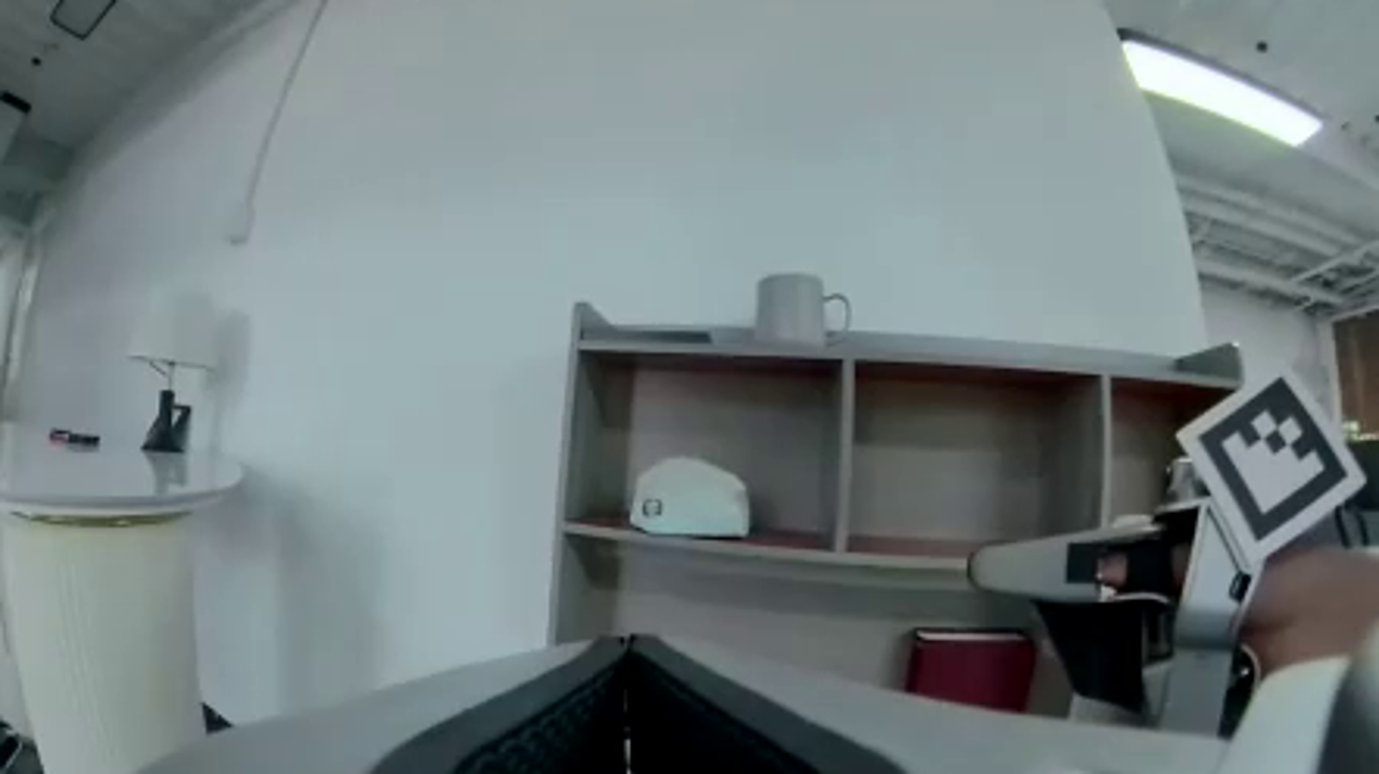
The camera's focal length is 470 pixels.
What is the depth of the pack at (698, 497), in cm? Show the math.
Physical span ≈ 12.9 cm
Endpoints: (631, 497), (747, 497)
Span in the image = 747 - 631 = 116 px
Distance = focal length × physical span / span in the image = 470 × 12.9 / 116 = 52.3 cm
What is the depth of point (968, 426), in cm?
55.4
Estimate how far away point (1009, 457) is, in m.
0.536
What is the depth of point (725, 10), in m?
0.704
